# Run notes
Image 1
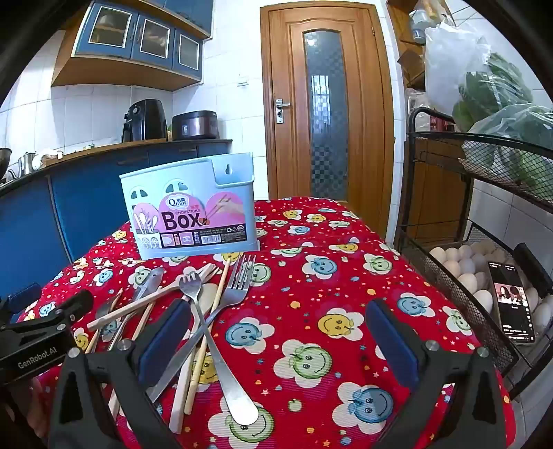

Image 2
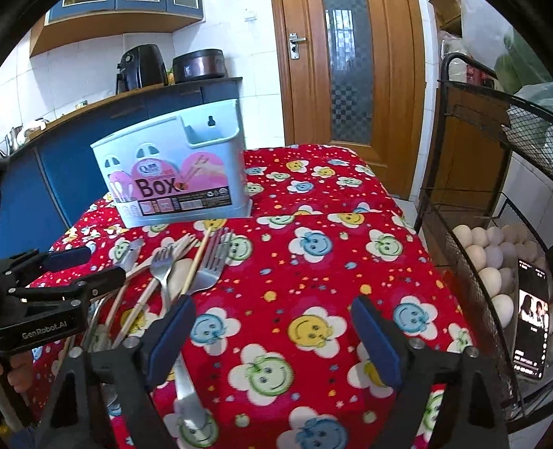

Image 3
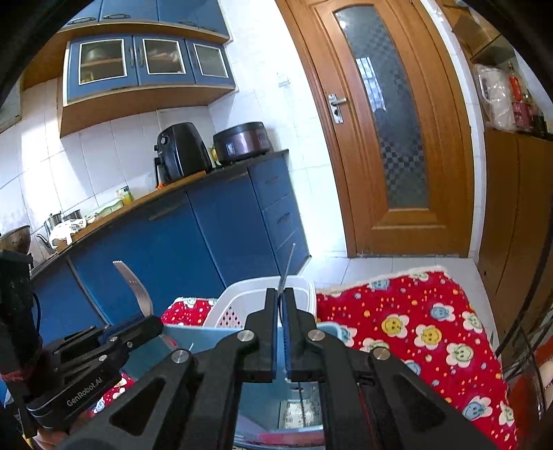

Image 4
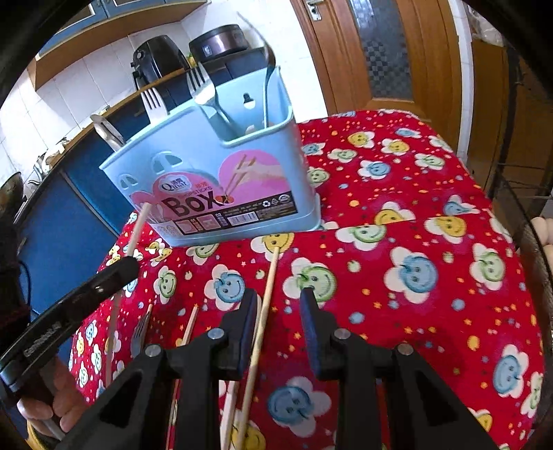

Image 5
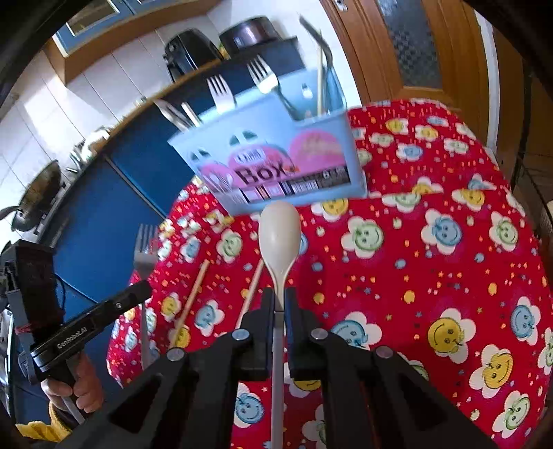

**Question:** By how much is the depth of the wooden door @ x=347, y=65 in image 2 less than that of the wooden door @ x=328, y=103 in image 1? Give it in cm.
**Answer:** 16.0 centimetres

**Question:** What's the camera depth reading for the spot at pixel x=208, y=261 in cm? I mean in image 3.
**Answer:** 78.3 centimetres

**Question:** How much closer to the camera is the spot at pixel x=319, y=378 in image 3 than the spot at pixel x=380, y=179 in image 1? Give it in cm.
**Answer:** 119.8 centimetres

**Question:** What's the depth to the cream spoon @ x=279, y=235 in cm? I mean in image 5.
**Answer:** 13.0 centimetres

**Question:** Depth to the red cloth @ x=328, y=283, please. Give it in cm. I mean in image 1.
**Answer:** 21.1 centimetres

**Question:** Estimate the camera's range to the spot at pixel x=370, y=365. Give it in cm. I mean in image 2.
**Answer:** 10.9 centimetres

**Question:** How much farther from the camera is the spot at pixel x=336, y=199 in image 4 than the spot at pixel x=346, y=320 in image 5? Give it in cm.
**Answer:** 6.4 centimetres

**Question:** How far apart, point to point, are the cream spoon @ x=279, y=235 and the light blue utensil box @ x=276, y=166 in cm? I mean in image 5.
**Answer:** 9.7 centimetres

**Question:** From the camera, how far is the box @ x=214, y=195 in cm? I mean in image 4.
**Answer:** 15.9 centimetres

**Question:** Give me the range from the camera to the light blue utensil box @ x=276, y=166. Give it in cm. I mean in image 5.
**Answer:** 19.8 centimetres

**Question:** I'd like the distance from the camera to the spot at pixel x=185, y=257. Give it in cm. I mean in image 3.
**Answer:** 68.9 centimetres

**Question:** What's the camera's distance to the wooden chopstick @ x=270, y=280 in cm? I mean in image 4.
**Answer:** 16.1 centimetres

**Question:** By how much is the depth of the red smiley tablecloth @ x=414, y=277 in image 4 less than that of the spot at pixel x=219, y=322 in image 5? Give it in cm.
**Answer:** 7.3 centimetres

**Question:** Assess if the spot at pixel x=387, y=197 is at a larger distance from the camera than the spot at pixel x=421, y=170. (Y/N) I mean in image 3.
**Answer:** Y

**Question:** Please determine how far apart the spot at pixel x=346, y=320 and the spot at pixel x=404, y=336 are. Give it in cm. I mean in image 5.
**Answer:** 4.7 centimetres

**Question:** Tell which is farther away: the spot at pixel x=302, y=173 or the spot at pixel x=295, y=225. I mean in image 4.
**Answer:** The spot at pixel x=295, y=225

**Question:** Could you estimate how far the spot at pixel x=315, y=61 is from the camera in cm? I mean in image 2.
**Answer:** 103.2 centimetres

